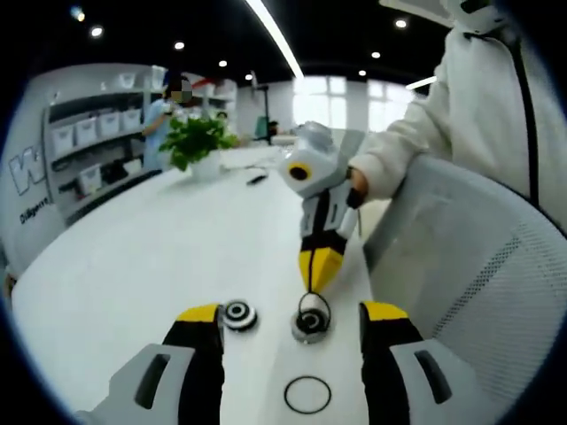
Point (391, 114) is at a depth of 3884 millimeters.
Taking depth into account, point (317, 102) and point (357, 284) are 5081 millimeters apart.
Point (319, 89) lies at roughly 4095 millimeters from the camera.
The distance between the lens and point (317, 102) is 4228 millimeters.
The range from the camera to point (357, 284) is 244 millimeters.
Point (329, 358) lies at roughly 152 millimeters from the camera.
Looking at point (293, 202) and point (174, 125), what sits nearer the lens is point (293, 202).
